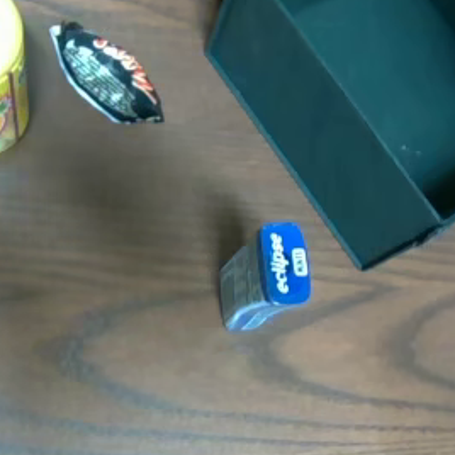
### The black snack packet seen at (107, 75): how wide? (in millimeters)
38 millimeters.

